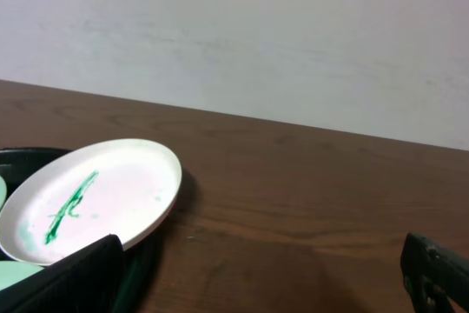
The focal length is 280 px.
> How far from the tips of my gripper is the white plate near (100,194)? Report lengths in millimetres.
290
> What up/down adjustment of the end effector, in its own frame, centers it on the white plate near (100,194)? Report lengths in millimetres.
down by 103
